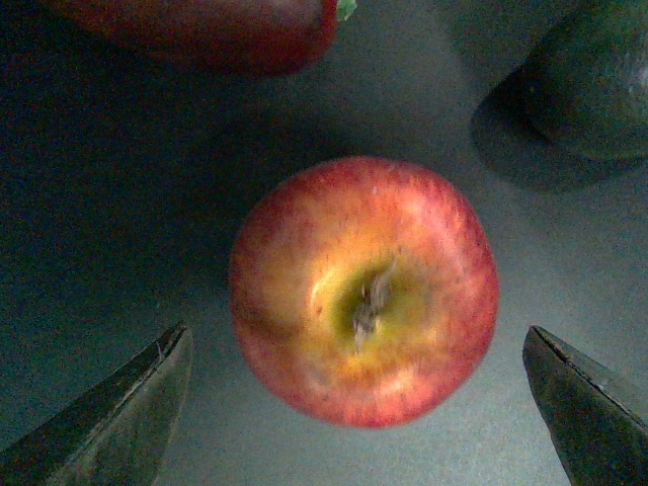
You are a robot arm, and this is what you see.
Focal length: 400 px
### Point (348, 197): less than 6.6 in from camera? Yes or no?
yes

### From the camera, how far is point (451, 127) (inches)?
roughly 6.6 in

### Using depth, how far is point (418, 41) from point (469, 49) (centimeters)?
roughly 2.2 cm

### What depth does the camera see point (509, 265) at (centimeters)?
roughly 16.6 cm

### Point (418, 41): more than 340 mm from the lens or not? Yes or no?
no

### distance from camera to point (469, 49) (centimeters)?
roughly 16.9 cm

